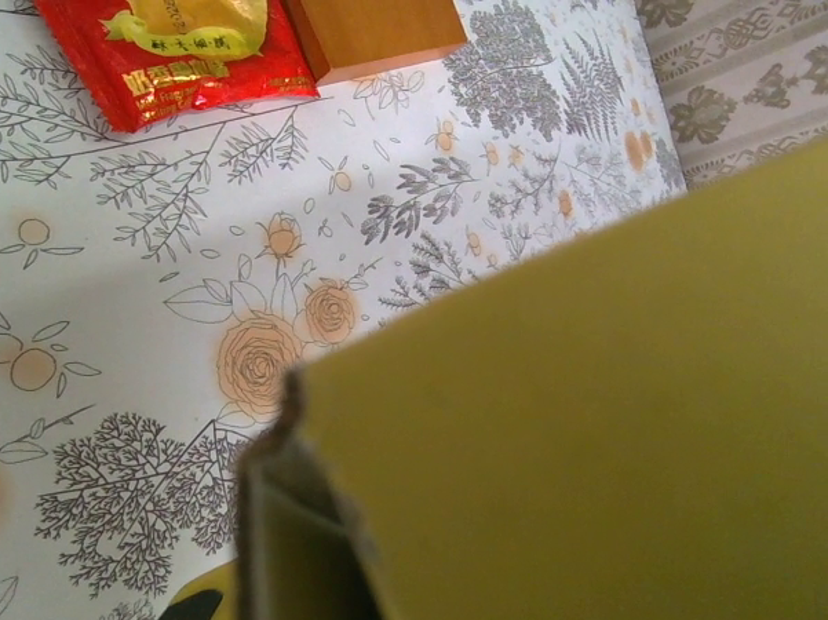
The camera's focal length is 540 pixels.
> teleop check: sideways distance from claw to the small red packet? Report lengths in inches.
Probably 3.3 in to the left.
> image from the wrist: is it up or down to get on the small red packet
The answer is up.
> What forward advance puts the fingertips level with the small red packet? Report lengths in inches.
The small red packet: 5.3 in.
